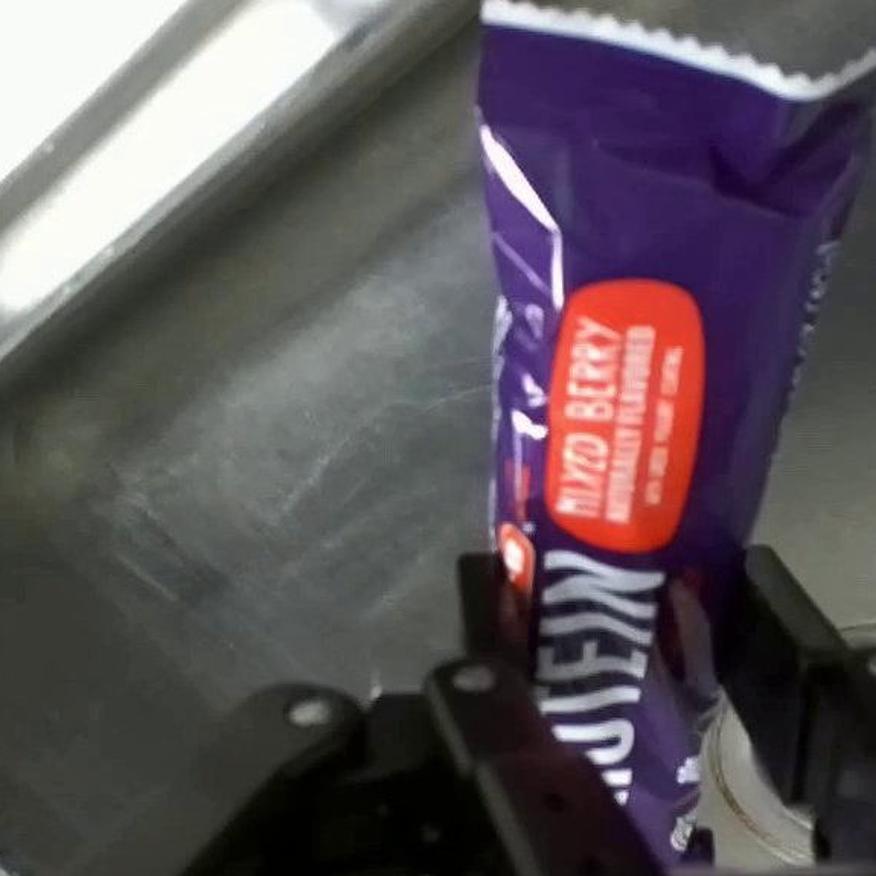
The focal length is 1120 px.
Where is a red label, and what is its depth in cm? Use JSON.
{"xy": [625, 401], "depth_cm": 13.7}
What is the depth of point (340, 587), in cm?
37.6
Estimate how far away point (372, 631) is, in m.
0.384
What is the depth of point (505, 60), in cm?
12.1
